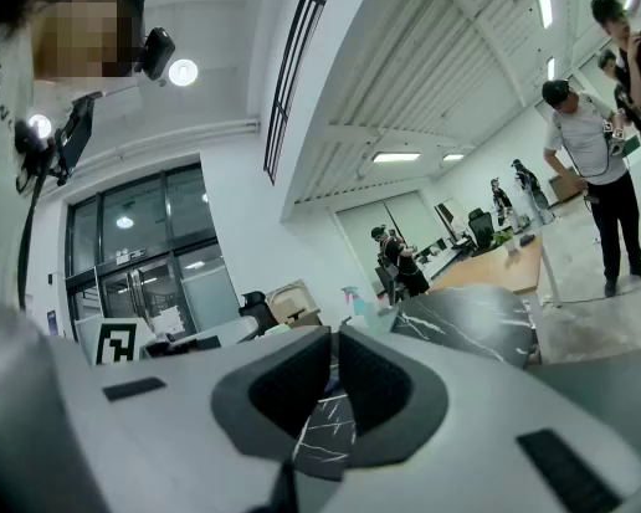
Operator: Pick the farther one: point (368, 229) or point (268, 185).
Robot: point (368, 229)
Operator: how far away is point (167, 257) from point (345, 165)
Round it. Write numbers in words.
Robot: three hundred sixty-eight centimetres
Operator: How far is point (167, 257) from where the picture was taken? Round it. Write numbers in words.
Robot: two hundred ninety-two centimetres
